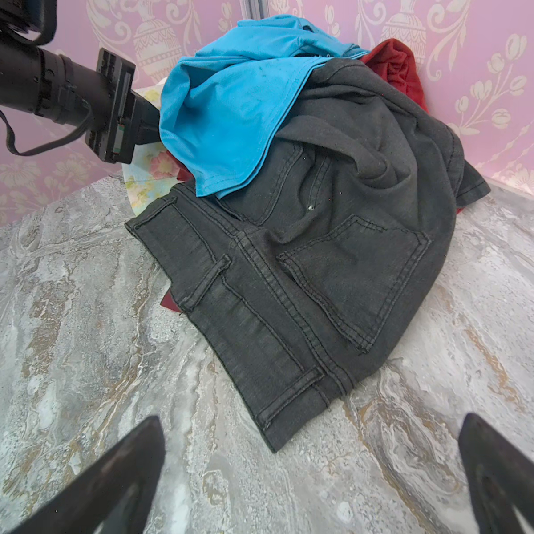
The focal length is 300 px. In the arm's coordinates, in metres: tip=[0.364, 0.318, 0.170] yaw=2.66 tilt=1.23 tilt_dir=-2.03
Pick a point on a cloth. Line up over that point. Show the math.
Cloth: at (302, 264)
Where the gripper would land: (319, 504)
Offset right in the image ~ -0.009 m
Offset up in the image ~ 0.164 m
Image right, in the arm's axes = (cos(yaw), sin(yaw)) = (cos(2.66), sin(2.66)) = (-0.886, 0.463)
Image up, in the arm's axes = (-sin(yaw), cos(yaw)) = (-0.463, -0.886)
Move = offset right * image right + offset up * image up = -0.009 * (-0.886, 0.463) + 0.164 * (-0.463, -0.886) = (-0.068, -0.149) m
New position = tip + move = (0.364, 0.318) + (-0.068, -0.149) = (0.296, 0.169) m
Length of the move = sqrt((-0.068)**2 + (-0.149)**2) = 0.164 m
Lined up already (within 0.02 m)? 0.164 >= 0.02, so no
